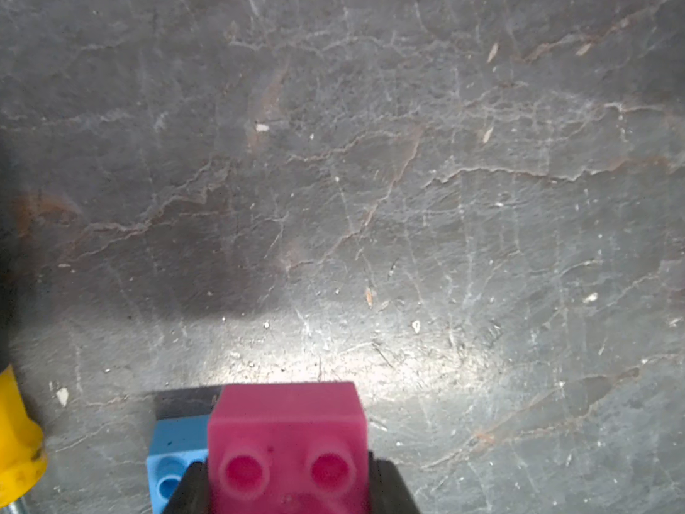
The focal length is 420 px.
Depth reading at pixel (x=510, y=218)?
Approximately 0.161 m.
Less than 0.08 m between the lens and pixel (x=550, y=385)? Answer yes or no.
No
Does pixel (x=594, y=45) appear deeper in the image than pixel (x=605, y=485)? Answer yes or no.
No
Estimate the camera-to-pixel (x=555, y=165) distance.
0.161 m from the camera.
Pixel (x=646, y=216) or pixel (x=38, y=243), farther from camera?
Pixel (x=646, y=216) is further away.
